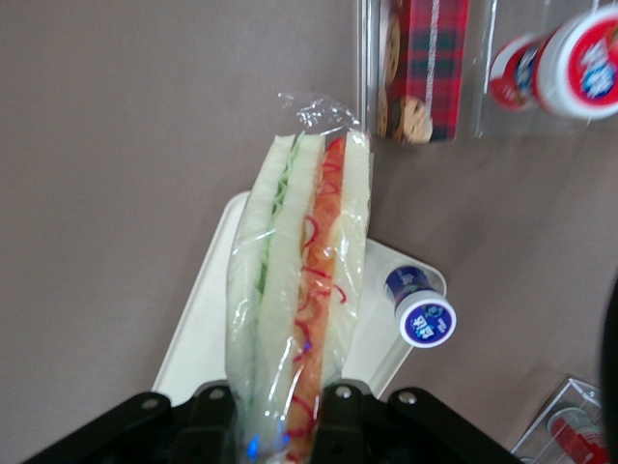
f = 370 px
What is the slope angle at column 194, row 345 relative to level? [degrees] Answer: 1
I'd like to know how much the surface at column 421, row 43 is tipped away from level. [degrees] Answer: 1
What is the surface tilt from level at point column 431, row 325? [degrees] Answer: 3
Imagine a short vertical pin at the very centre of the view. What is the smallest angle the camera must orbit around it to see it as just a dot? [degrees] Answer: 19
